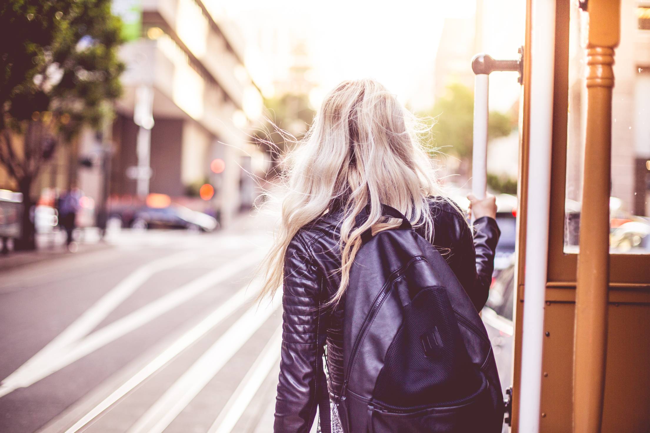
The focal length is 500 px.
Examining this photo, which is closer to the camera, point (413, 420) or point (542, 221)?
point (413, 420)

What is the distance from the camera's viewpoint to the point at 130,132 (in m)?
33.0

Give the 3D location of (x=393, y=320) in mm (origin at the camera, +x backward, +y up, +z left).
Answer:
(-1352, -280, -186)

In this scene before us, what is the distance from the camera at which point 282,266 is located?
1.79 m

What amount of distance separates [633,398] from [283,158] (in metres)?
1.70

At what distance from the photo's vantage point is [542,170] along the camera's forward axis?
183 cm

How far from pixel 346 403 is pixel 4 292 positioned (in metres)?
8.73

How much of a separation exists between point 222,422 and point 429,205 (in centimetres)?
268

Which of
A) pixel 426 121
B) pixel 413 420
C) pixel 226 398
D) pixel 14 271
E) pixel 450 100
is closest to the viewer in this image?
pixel 413 420

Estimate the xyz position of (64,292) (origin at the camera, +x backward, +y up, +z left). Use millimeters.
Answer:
(-8633, -1305, 4474)

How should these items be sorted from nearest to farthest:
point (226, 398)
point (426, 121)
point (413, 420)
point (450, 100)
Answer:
point (413, 420), point (426, 121), point (226, 398), point (450, 100)

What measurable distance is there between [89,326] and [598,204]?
664cm

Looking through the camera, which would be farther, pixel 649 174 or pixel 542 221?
pixel 649 174

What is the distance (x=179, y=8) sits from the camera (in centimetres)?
2839

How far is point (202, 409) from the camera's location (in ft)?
12.7

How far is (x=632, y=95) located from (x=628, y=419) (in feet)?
4.45

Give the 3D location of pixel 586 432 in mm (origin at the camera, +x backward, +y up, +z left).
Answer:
(-1512, -650, -789)

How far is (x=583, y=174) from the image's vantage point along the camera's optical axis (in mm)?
1502

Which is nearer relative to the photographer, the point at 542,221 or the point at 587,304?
the point at 587,304

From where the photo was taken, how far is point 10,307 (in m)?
7.34

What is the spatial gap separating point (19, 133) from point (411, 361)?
1103 centimetres

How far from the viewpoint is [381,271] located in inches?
55.6

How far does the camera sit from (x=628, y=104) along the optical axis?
2.15 m
